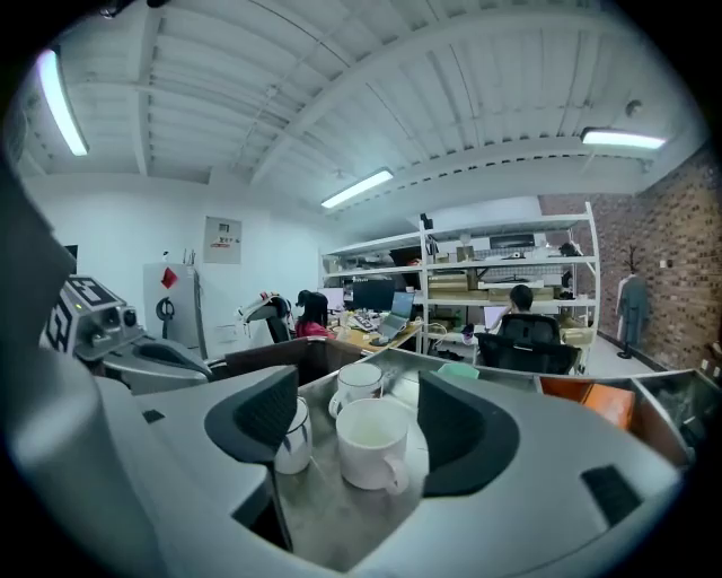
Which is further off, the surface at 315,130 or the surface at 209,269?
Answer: surface at 209,269
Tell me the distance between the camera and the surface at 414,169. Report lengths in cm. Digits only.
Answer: 208
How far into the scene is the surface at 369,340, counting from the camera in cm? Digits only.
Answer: 151
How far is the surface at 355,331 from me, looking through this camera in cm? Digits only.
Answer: 175
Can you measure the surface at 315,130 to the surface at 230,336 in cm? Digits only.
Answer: 264
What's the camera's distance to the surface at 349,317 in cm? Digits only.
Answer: 207
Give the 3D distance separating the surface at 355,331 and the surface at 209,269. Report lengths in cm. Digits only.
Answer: 190
